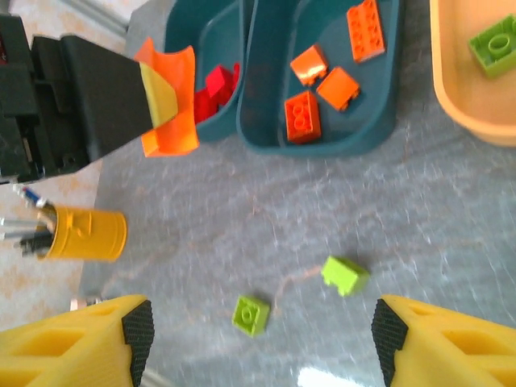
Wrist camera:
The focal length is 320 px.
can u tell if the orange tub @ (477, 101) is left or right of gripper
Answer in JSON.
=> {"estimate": "right"}
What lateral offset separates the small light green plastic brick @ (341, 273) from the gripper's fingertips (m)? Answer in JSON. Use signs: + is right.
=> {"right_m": 0.070}
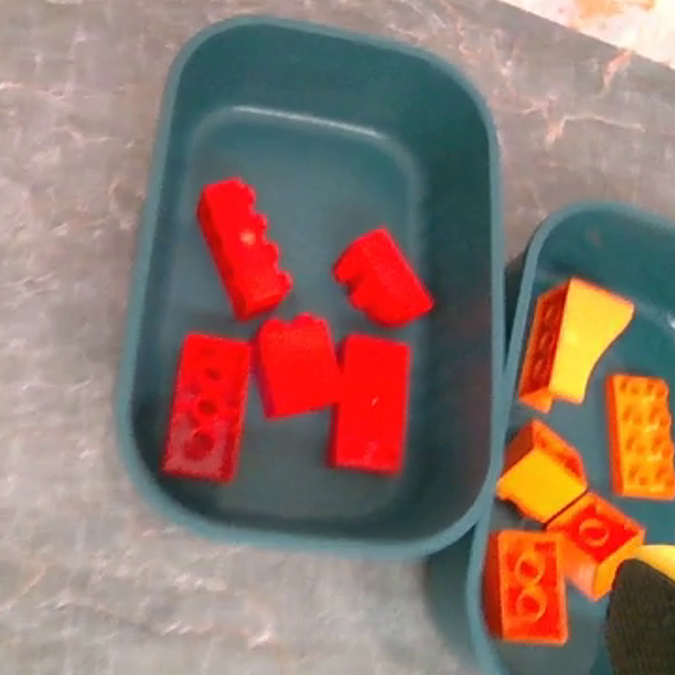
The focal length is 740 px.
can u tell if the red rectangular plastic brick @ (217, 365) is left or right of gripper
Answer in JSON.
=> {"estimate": "left"}
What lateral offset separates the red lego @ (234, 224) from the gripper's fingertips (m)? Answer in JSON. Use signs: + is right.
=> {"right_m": -0.008}
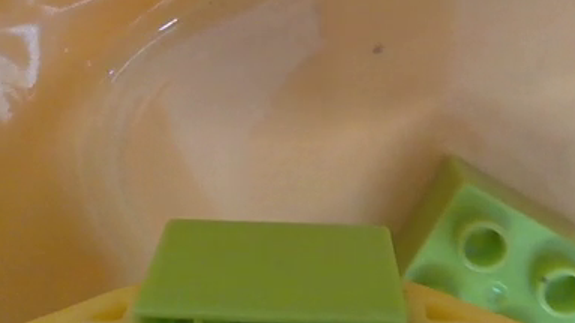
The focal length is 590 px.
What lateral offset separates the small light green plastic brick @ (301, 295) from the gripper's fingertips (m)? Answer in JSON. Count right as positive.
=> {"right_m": 0.002}
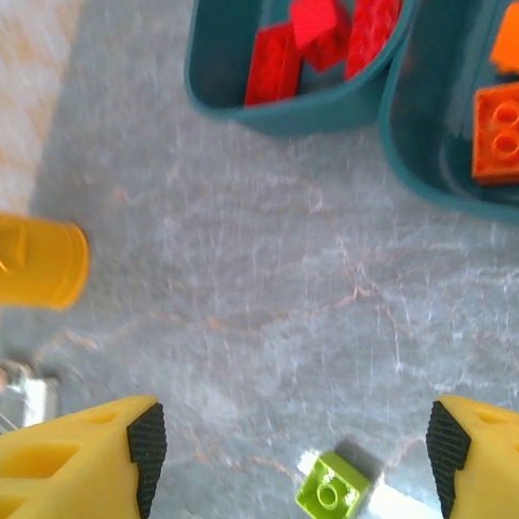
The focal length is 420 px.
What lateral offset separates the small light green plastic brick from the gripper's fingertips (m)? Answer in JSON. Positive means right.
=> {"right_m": 0.022}
